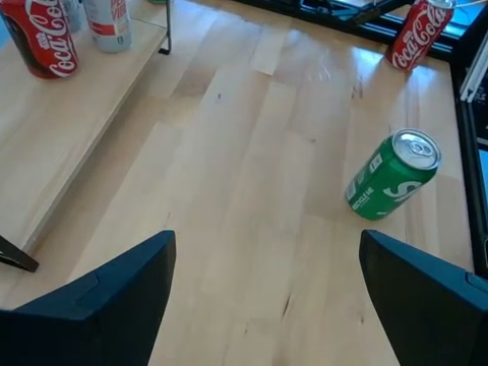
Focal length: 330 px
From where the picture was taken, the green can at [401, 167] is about 13.6 in away.
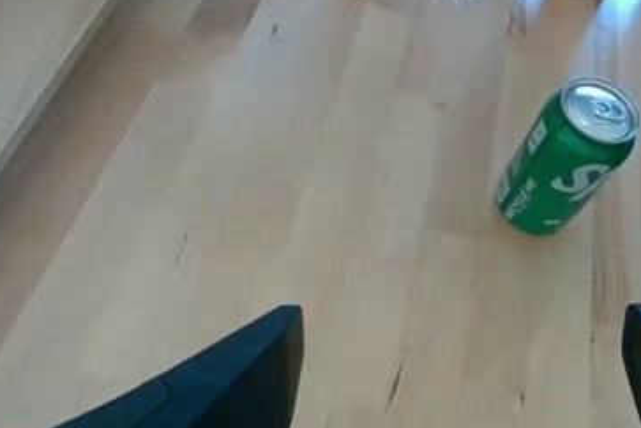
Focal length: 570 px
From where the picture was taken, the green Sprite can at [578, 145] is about 14.3 in away.
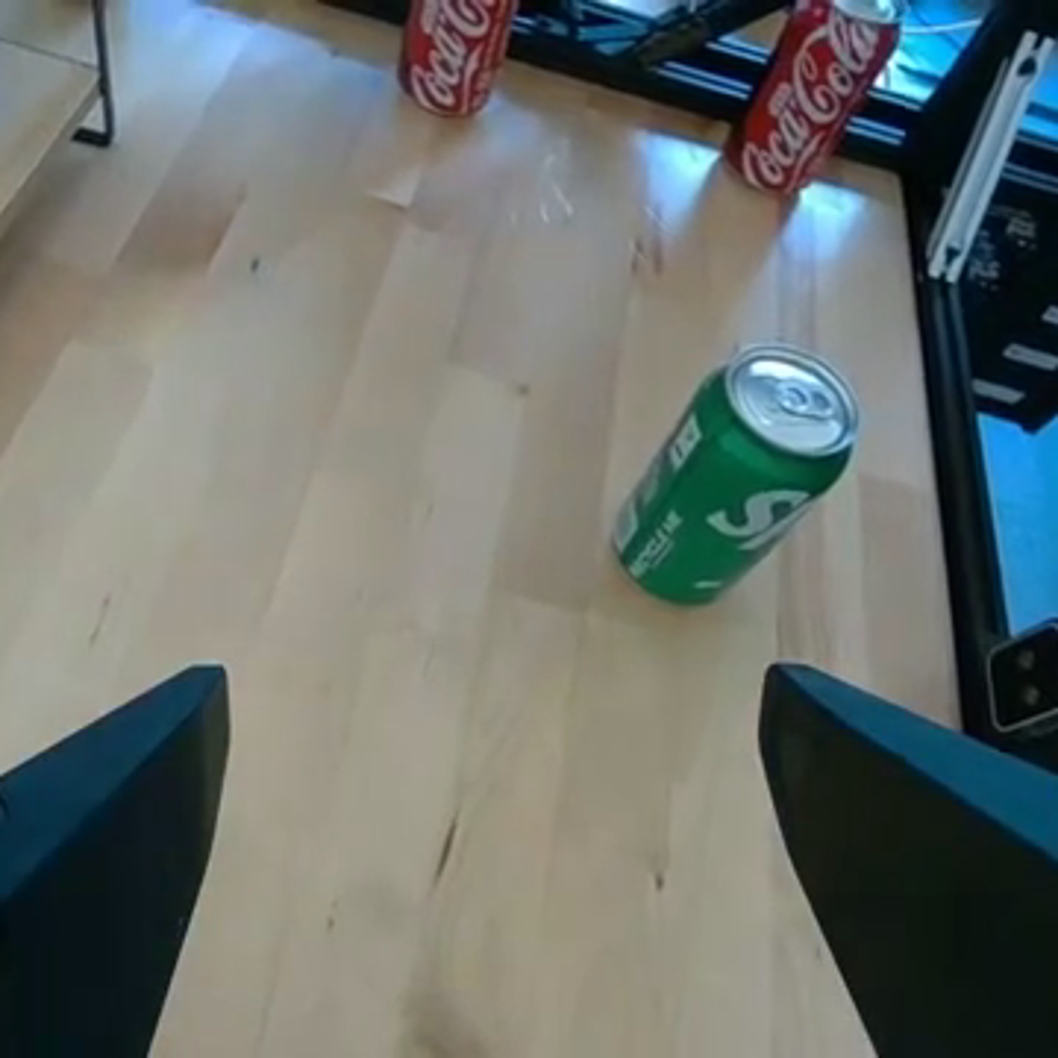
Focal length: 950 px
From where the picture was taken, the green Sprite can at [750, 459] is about 14.3 in away.
